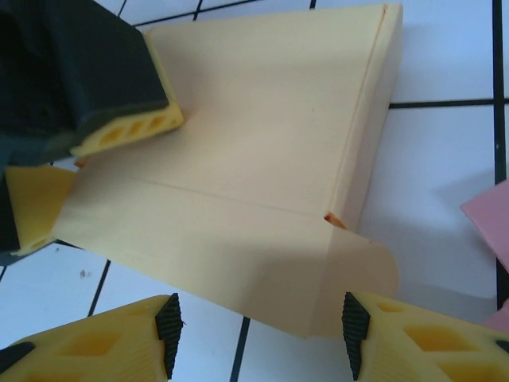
the pink sheet at <486, 216> offset from fingertips: right: 8 centimetres, up: 2 centimetres and forward: 3 centimetres
